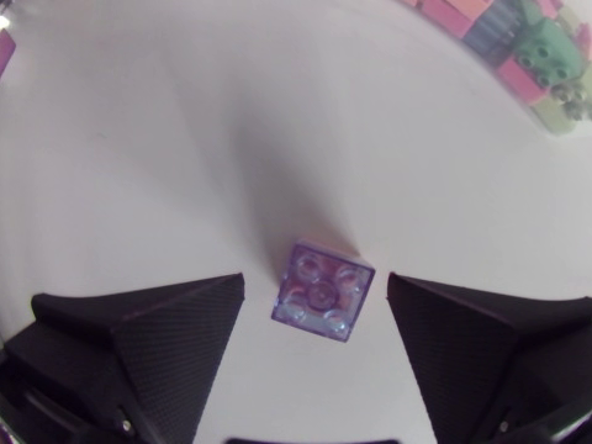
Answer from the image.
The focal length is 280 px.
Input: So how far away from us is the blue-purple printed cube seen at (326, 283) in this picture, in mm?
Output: It's about 99 millimetres away.
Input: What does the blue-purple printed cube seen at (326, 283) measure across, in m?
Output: 0.030 metres wide.
